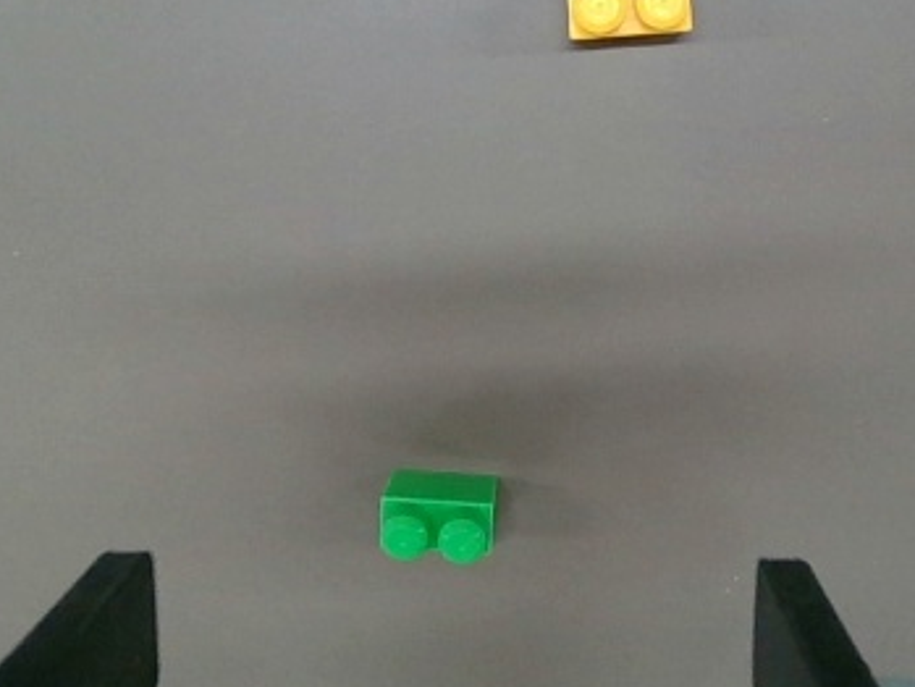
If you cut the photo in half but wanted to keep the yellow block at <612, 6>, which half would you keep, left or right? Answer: right
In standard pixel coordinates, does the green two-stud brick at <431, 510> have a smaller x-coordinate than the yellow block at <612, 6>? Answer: yes
